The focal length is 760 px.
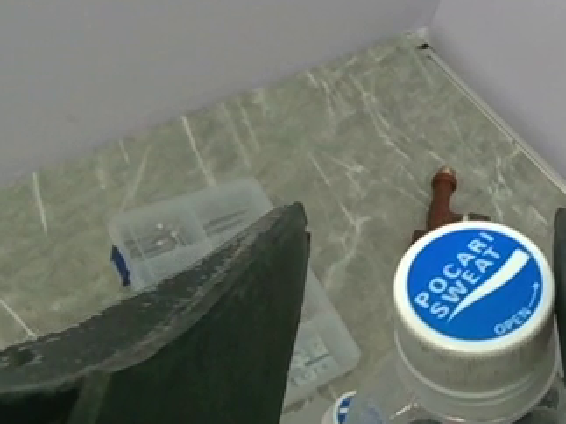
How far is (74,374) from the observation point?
2.96 inches

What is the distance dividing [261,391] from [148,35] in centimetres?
60.8

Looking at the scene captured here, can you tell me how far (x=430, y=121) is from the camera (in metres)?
0.88

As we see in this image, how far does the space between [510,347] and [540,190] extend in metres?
0.78

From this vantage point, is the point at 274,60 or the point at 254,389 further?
the point at 274,60

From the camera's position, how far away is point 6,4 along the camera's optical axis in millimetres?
580

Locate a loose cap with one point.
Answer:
(339, 421)

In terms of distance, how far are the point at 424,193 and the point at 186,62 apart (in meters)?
0.28

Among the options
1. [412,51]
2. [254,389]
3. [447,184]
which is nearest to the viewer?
[254,389]

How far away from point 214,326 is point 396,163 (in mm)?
748

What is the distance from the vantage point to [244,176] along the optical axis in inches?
30.71

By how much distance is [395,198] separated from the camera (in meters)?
0.80

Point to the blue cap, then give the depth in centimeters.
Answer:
(474, 286), 13.3 centimeters

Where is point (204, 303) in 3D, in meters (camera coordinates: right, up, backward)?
(-0.009, -0.011, -0.100)

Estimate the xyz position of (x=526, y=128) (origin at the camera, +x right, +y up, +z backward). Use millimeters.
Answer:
(311, 105, -934)

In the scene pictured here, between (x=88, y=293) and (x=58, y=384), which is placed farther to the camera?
(x=88, y=293)

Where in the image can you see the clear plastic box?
[193,226]

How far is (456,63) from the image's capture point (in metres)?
0.98

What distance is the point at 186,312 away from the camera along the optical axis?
9.7 cm

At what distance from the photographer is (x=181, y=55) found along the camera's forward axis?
73.5cm
